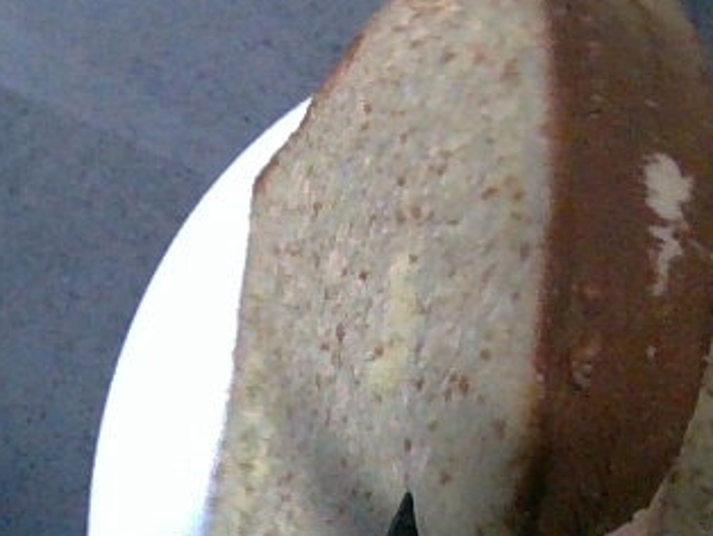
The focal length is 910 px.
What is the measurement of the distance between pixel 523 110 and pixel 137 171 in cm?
29.9

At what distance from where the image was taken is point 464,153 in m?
0.094

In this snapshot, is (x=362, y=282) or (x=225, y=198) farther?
(x=225, y=198)

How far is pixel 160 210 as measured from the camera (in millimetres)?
346

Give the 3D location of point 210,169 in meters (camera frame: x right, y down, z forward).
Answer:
(-0.052, -0.035, 0.331)

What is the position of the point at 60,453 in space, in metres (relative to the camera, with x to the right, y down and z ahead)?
(-0.112, 0.071, 0.348)

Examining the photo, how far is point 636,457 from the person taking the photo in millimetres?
80

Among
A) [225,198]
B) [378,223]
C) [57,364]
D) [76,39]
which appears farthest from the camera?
[76,39]

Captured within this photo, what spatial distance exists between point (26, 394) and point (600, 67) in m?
0.341

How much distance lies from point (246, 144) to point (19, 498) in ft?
0.553

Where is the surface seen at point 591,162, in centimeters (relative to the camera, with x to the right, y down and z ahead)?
(2.0, -0.9, 7.7)

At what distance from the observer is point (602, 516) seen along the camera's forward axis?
7.9cm

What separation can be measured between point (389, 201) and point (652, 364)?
0.152 ft

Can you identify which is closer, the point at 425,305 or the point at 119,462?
the point at 425,305

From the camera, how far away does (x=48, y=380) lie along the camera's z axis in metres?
0.368

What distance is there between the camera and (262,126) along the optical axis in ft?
1.038

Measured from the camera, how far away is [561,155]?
3.02 inches

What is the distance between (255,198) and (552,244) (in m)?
0.109

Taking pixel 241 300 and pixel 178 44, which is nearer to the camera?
pixel 241 300

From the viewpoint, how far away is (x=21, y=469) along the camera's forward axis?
36.4 centimetres

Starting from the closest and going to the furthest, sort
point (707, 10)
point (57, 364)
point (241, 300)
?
point (241, 300)
point (707, 10)
point (57, 364)

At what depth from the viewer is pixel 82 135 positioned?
40.2 centimetres
